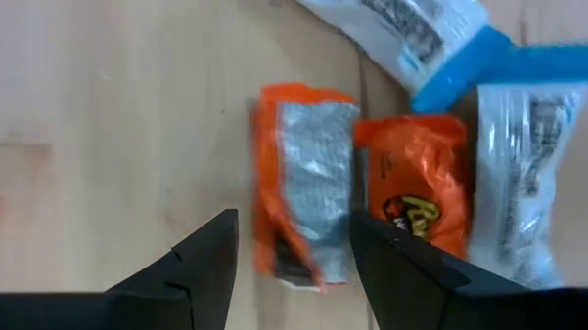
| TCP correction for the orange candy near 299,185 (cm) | left 0.2, up 1.5 |
